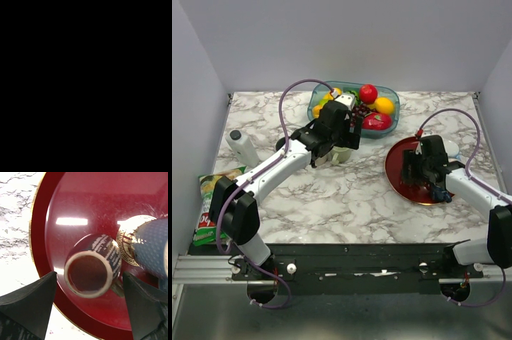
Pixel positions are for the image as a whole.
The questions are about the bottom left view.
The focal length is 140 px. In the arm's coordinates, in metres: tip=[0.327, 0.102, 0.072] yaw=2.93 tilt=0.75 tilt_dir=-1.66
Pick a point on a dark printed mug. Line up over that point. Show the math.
Dark printed mug: pixel (92, 271)
Spot straight below the gripper: (89, 274)
Offset right in the picture ~ 0.008 m
Offset up in the picture ~ 0.011 m
Picture right, in the arm's axes = (cos(yaw), sin(yaw)) = (cos(2.93), sin(2.93)) = (-0.978, 0.210)
Picture up, in the arm's axes = (-sin(yaw), cos(yaw)) = (-0.210, -0.978)
Move = offset right * picture right + offset up * picture up = 0.008 * (-0.978, 0.210) + 0.011 * (-0.210, -0.978) = (-0.010, -0.009) m
Target = tip + move = (0.327, 0.102) + (-0.010, -0.009) = (0.317, 0.093) m
Length of the move = sqrt((-0.010)**2 + (-0.009)**2) = 0.013 m
Lined up already (within 0.02 m)? 0.013 < 0.02, so yes
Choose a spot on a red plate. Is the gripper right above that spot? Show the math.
Red plate: pixel (87, 203)
Spot straight below the gripper: (89, 274)
Offset right in the picture ~ -0.009 m
Offset up in the picture ~ 0.086 m
Picture right, in the arm's axes = (cos(yaw), sin(yaw)) = (cos(2.93), sin(2.93)) = (-0.978, 0.210)
Picture up, in the arm's axes = (-sin(yaw), cos(yaw)) = (-0.210, -0.978)
Move = offset right * picture right + offset up * picture up = -0.009 * (-0.978, 0.210) + 0.086 * (-0.210, -0.978) = (-0.009, -0.086) m
Target = tip + move = (0.327, 0.102) + (-0.009, -0.086) = (0.318, 0.016) m
Length of the move = sqrt((-0.009)**2 + (-0.086)**2) = 0.086 m
Lined up (within 0.02 m)? 0.086 >= 0.02, so no
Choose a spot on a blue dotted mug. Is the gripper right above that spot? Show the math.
Blue dotted mug: pixel (163, 250)
Spot straight below the gripper: (89, 274)
Offset right in the picture ~ 0.064 m
Offset up in the picture ~ 0.028 m
Picture right, in the arm's axes = (cos(yaw), sin(yaw)) = (cos(2.93), sin(2.93)) = (-0.978, 0.210)
Picture up, in the arm's axes = (-sin(yaw), cos(yaw)) = (-0.210, -0.978)
Move = offset right * picture right + offset up * picture up = 0.064 * (-0.978, 0.210) + 0.028 * (-0.210, -0.978) = (-0.068, -0.014) m
Target = tip + move = (0.327, 0.102) + (-0.068, -0.014) = (0.259, 0.088) m
Length of the move = sqrt((-0.068)**2 + (-0.014)**2) = 0.069 m
Lined up (within 0.02 m)? 0.069 >= 0.02, so no
